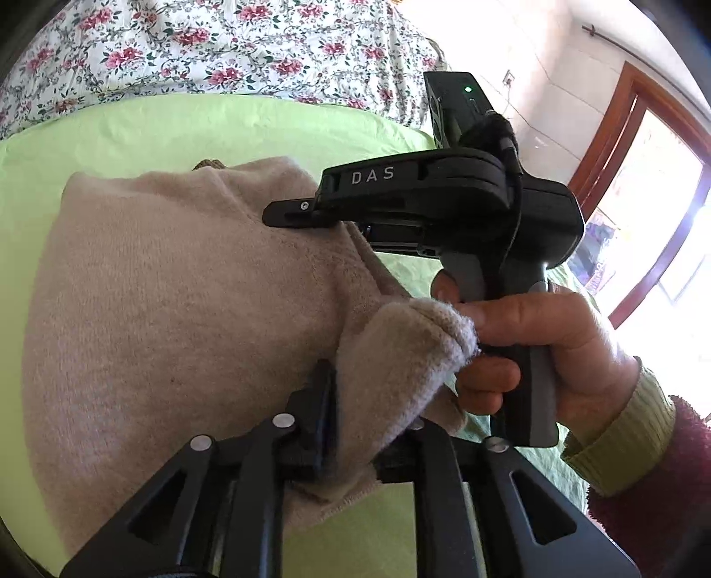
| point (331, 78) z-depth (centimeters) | 43.4 |
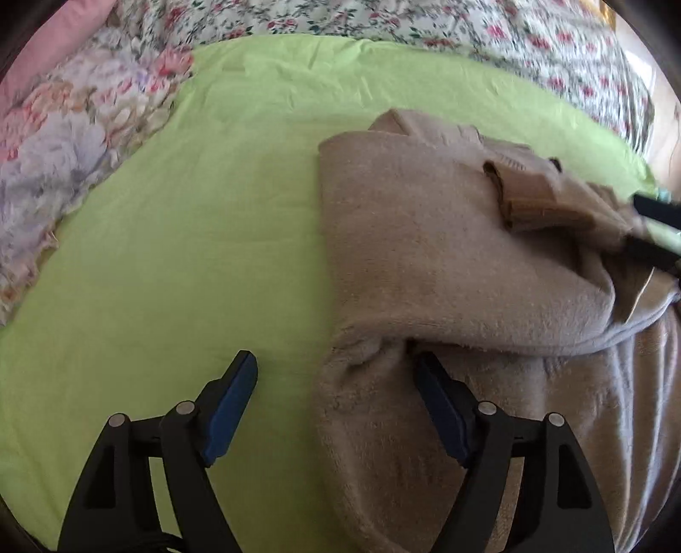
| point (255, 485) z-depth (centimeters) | 10.2 |
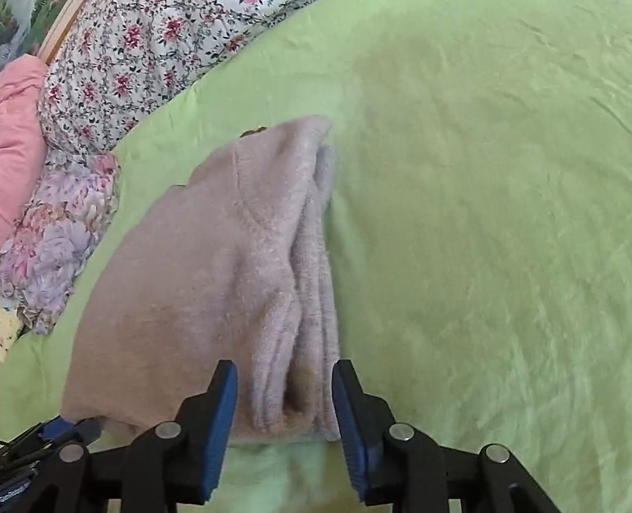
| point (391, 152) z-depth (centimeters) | 22.3 |
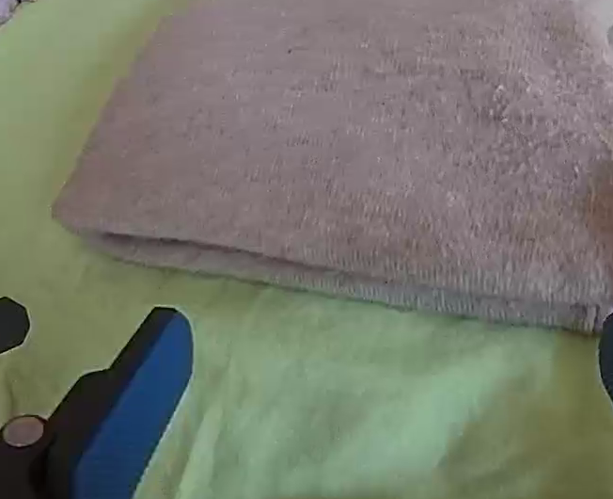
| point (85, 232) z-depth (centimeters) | 23.3 |
